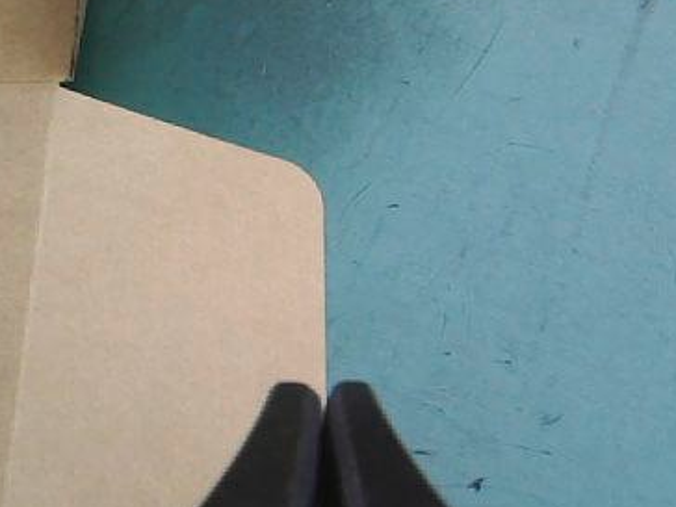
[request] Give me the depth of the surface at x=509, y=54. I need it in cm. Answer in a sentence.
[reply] The camera sees the surface at x=509, y=54 at a depth of 36.8 cm.
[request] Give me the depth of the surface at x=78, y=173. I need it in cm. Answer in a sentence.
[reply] The camera sees the surface at x=78, y=173 at a depth of 31.9 cm.
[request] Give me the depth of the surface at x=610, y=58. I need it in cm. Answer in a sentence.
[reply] The camera sees the surface at x=610, y=58 at a depth of 36.9 cm.
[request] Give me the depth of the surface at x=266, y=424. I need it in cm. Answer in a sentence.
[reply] The camera sees the surface at x=266, y=424 at a depth of 10.6 cm.
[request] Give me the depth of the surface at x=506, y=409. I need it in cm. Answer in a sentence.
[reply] The camera sees the surface at x=506, y=409 at a depth of 30.6 cm.
